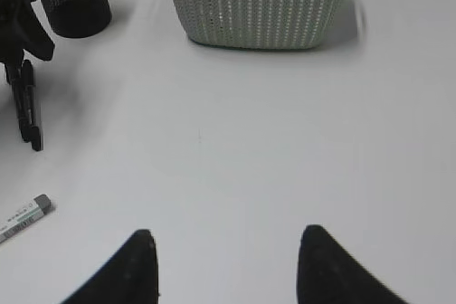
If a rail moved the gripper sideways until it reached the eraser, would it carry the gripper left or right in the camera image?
Left.

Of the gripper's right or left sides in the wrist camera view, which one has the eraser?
Left.

